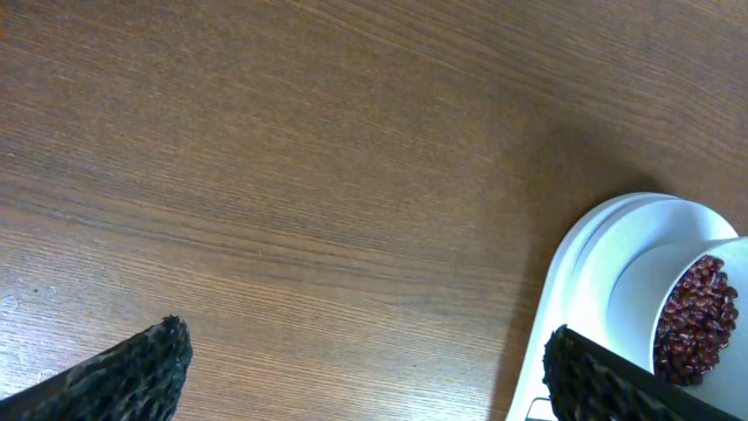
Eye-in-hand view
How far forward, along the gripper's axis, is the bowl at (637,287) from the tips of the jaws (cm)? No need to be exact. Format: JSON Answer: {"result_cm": 12}
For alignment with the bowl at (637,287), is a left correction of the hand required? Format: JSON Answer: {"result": false}
